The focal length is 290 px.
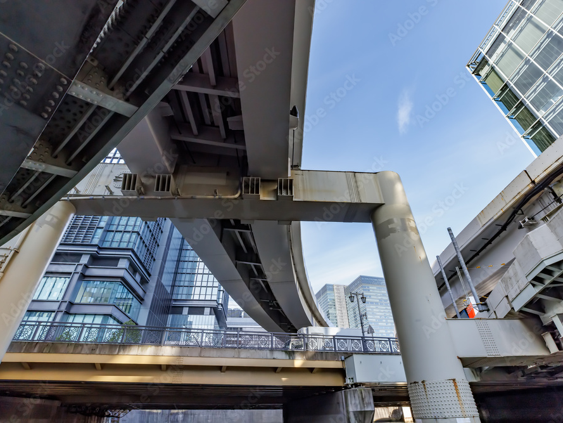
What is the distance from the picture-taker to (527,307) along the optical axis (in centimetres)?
784

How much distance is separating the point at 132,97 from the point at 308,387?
13.4 m

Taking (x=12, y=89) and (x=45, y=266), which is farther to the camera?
(x=45, y=266)

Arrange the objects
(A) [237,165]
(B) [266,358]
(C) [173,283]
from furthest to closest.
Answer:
1. (C) [173,283]
2. (B) [266,358]
3. (A) [237,165]

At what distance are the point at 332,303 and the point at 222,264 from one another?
60566 mm

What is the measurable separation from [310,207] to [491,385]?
14253 mm

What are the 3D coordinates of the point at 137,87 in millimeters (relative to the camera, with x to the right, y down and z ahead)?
(-1561, -1334, 3077)

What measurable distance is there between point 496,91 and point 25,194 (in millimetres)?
36196

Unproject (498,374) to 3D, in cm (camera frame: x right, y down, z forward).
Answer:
(785, 588, 1040)

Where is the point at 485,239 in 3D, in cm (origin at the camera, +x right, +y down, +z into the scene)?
(940, 128, 1326)

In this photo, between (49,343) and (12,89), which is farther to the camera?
(49,343)

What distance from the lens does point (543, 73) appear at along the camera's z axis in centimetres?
2266

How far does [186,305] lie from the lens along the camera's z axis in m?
60.2

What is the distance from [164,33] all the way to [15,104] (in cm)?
140

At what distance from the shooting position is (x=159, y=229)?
2088 inches

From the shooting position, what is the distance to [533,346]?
770 centimetres

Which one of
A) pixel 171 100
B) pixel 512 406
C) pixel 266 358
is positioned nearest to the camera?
pixel 171 100

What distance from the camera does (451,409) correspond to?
215 inches

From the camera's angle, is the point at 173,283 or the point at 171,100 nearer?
the point at 171,100

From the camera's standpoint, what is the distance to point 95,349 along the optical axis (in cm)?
986

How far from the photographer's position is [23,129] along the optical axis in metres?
2.35

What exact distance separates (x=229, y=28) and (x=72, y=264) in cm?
4164

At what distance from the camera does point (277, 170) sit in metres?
7.42
